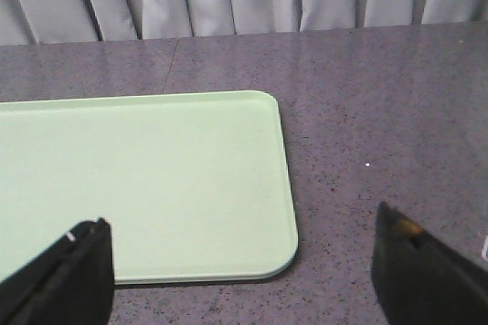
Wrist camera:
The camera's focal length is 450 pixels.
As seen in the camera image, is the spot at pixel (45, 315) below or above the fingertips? below
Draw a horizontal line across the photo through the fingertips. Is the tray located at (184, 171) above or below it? above
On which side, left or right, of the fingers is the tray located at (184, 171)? left
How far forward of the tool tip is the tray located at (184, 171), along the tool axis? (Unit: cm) 30.3
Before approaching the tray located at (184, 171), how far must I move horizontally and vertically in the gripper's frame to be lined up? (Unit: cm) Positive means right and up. -5.2, -12.7
